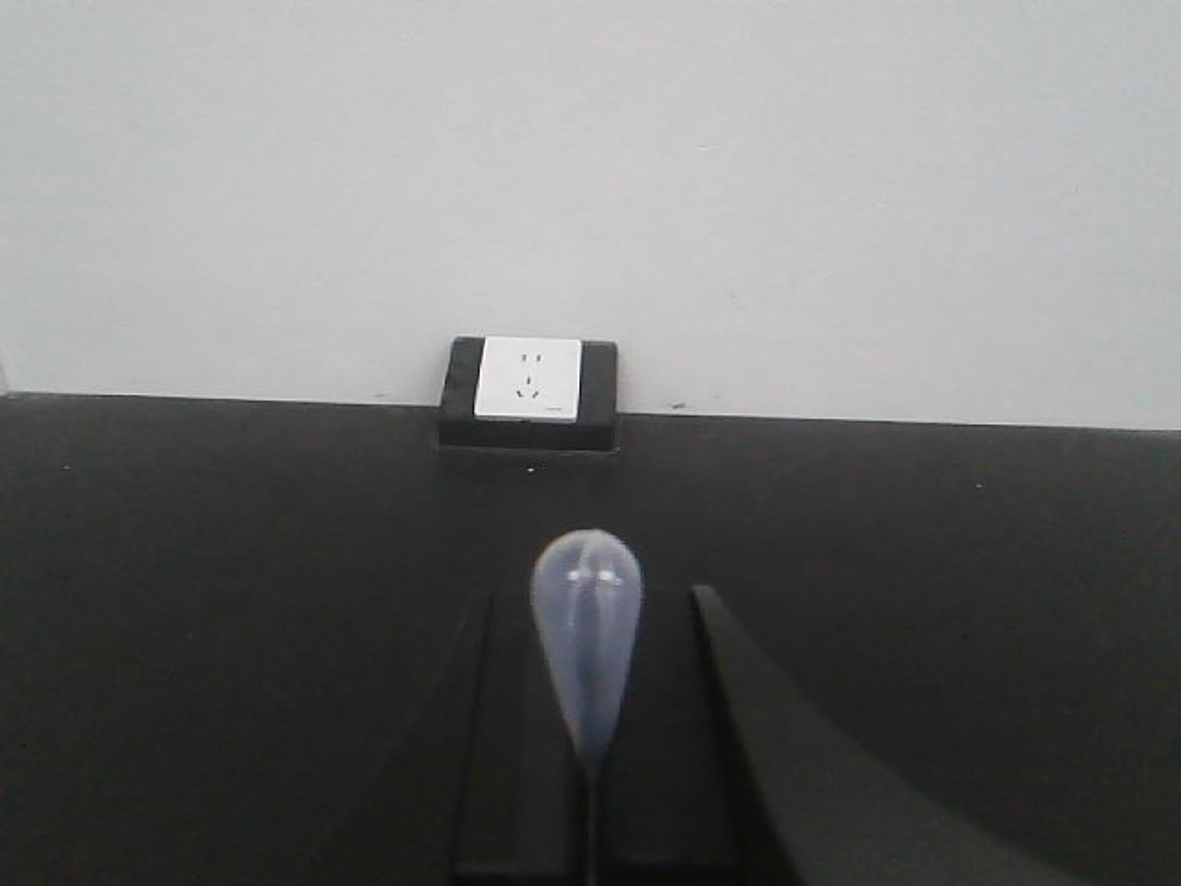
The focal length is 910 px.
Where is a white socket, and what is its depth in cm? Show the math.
Pixel: (530, 379)
Edges: (479, 377), (579, 382)
Span in pixels = √((579 − 479)² + (382 − 377)²) = 100 px
True span ≈ 8.5 cm
Distance from the camera = focal length × true span ÷ span in pixels = 910 × 8.5 ÷ 100 = 77.3 cm
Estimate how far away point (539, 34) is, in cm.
72.3
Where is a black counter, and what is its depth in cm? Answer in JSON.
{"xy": [224, 556], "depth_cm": 59.1}
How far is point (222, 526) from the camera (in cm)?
62.7
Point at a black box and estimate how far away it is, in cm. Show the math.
Pixel: (456, 395)
Edges: (442, 392), (617, 399)
Span in pixels = √((617 − 442)² + (399 − 392)²) = 175 px
True span ≈ 14.9 cm
Distance from the camera = focal length × true span ÷ span in pixels = 910 × 14.9 ÷ 175 = 77.5 cm
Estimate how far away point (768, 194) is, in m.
0.763
